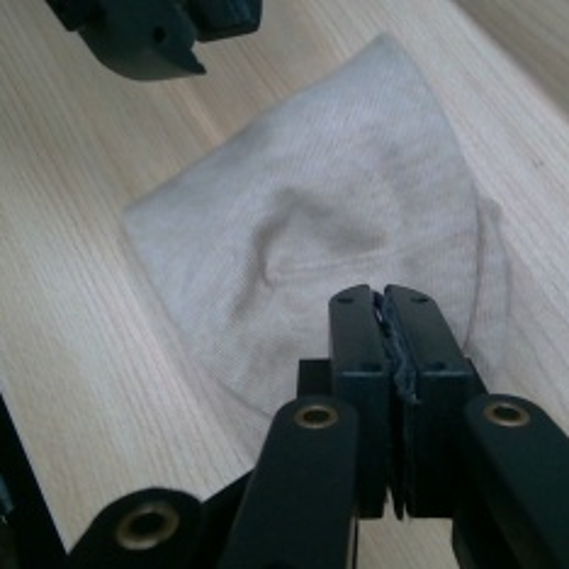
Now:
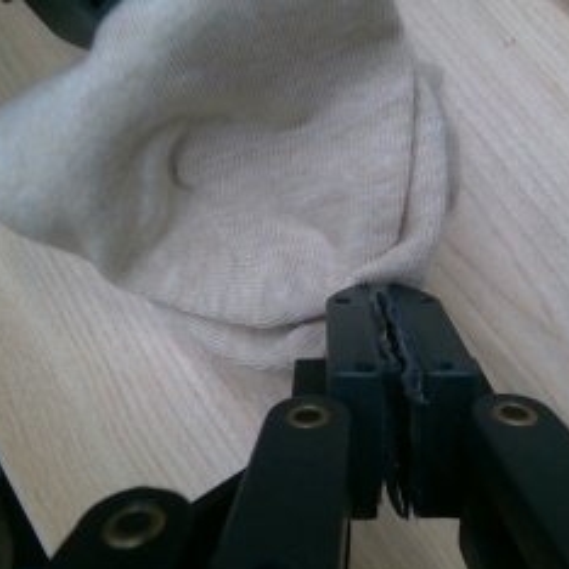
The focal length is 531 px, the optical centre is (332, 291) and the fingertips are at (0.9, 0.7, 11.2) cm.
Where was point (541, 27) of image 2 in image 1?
[565, 153]
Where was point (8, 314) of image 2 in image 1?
[69, 372]
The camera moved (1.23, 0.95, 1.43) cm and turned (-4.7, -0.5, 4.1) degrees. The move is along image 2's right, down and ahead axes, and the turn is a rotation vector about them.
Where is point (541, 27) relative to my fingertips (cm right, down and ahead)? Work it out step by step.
In image 1: (565, 153)
Lens distortion: small
With the camera's turn undone = (565, 153) rotated by (4.7, 0.5, -4.1) degrees = (564, 88)
Disparity in y = 88 - 27 = 61 px
Pixels from centre = 88 - 291 = -203 px
Depth = (focal length · move down - pixels from centre · move ahead) / disparity = (531 · 0.95 - (-203) · 1.43) / 61 = (504.45 - (-290.29)) / 61 = 794.74 / 61 = 13.0 cm
Right of the camera = (x - centre x) · depth / focal length = (541 - 332) · 13.0 / 531 = 5.1 cm
Down from the camera = (y - centre y) · depth / focal length = (27 - 291) · 13.0 / 531 = -6.5 cm
From the fingertips = (right, down, depth) - fingertips = (5.1, -6.5, 13.0) - (0.9, 0.7, 11.2) = (4.2, -7.2, 1.8) cm
Is that point where the fingertips would close? no
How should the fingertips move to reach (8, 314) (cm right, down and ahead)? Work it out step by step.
In image 1: (69, 372)
Lens distortion: small
With the camera's turn undone = (69, 372) rotated by (4.7, 0.5, -4.1) degrees = (82, 346)
Disparity in x = 82 - 8 = 74 px
Pixels from centre = 82 - 332 = -250 px
Depth = (focal length · move right - pixels from centre · move ahead) / disparity = (531 · 1.23 - (-250) · 1.43) / 74 = (653.13 - (-357.5)) / 74 = 1010.63 / 74 = 13.7 cm
Right of the camera = (x - centre x) · depth / focal length = (8 - 332) · 13.7 / 531 = -8.4 cm
Down from the camera = (y - centre y) · depth / focal length = (314 - 291) · 13.7 / 531 = 0.6 cm
From the fingertips = (right, down, depth) - fingertips = (-8.4, 0.6, 13.7) - (0.9, 0.7, 11.2) = (-9.3, -0.1, 2.5) cm
Is that point where the fingertips would close? no
